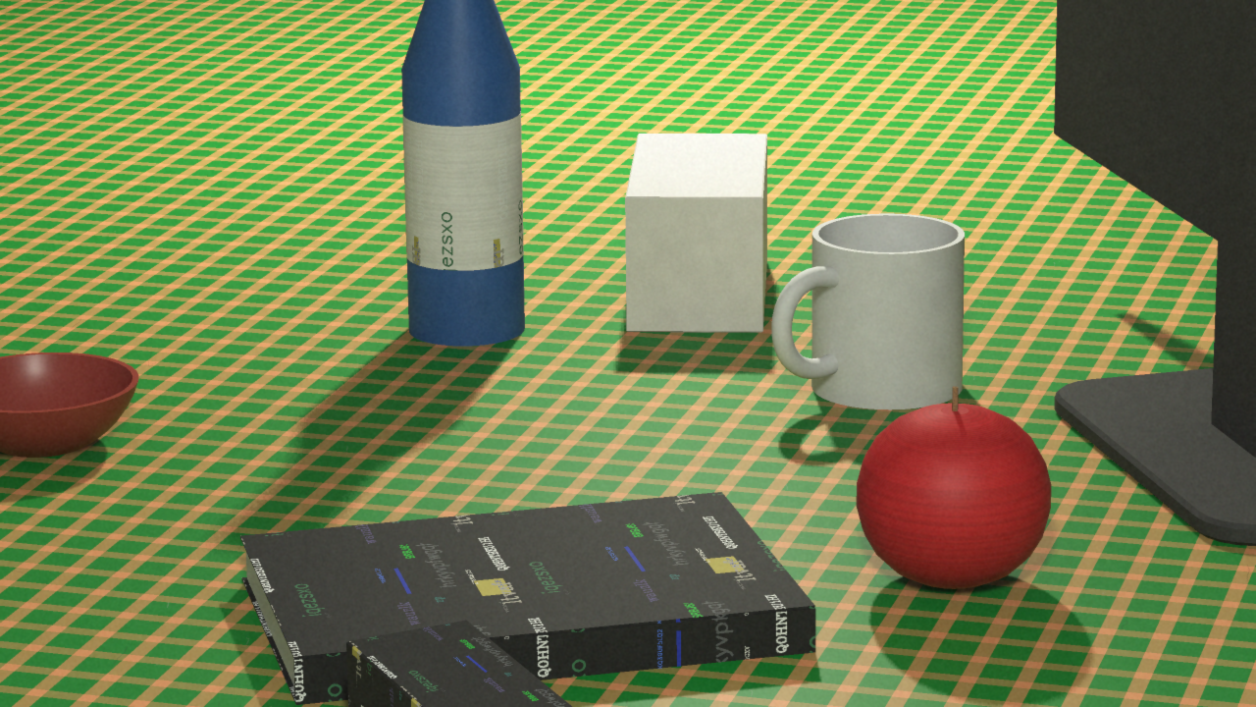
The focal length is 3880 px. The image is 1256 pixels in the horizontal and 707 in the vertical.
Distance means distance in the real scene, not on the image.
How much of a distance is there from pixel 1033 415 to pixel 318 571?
41.3 centimetres

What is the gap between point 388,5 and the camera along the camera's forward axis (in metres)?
2.774

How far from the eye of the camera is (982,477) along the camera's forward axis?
159.7 centimetres

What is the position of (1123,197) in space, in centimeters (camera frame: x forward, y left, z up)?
(224.3, -28.6, 9.0)

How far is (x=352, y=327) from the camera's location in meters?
2.011

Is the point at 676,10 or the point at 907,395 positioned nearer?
the point at 907,395

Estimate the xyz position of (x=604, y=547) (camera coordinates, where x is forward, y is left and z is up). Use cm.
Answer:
(163.1, 1.0, -8.1)

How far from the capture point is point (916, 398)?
6.136 feet

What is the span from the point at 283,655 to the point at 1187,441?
464 mm

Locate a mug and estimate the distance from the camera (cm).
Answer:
[879, 311], 185.6 cm

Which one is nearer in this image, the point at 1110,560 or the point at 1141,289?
the point at 1110,560

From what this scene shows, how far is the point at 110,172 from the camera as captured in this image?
232.5 cm

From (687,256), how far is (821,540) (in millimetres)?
322

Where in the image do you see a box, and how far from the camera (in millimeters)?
(697, 233), 1980 millimeters

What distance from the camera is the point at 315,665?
1.518 m

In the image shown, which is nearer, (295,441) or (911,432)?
(911,432)

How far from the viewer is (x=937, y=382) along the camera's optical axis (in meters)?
1.874

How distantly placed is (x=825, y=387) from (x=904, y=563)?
279 mm

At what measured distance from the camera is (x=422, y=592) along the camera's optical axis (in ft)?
5.190
